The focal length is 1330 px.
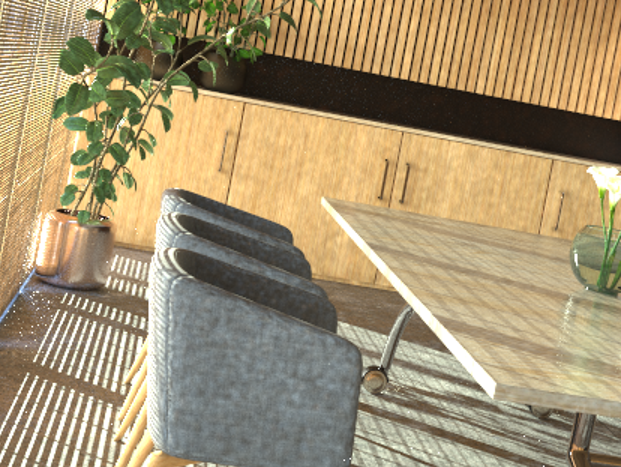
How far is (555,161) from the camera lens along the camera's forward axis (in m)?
10.4

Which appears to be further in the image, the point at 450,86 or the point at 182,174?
the point at 450,86

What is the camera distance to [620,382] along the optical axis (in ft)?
11.1

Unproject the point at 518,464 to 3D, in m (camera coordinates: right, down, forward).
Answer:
(0.93, 1.03, 6.02)

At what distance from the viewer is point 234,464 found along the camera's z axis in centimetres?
387

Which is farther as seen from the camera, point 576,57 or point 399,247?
point 576,57

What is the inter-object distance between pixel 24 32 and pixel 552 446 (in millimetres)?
3128

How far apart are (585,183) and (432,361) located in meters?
3.05

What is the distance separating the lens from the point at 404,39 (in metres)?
10.7

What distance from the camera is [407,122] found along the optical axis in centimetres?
1103

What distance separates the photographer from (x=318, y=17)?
10.6 m

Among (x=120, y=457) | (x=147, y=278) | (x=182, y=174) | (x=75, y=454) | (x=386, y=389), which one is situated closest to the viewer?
(x=120, y=457)

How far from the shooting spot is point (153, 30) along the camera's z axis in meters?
8.49

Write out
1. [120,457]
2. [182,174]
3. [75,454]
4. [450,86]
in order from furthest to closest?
[450,86] → [182,174] → [75,454] → [120,457]

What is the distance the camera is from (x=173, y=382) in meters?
3.81

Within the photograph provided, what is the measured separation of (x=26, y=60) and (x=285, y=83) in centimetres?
514

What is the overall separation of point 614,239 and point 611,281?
0.16 m

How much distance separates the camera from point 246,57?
33.8ft

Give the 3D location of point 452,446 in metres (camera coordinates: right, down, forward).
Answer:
(0.65, 0.97, 6.13)

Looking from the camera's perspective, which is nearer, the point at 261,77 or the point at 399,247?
the point at 399,247

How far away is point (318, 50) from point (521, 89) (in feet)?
5.62

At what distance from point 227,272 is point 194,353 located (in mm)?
588

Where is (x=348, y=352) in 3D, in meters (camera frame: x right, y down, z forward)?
(0.11, 0.33, 3.78)
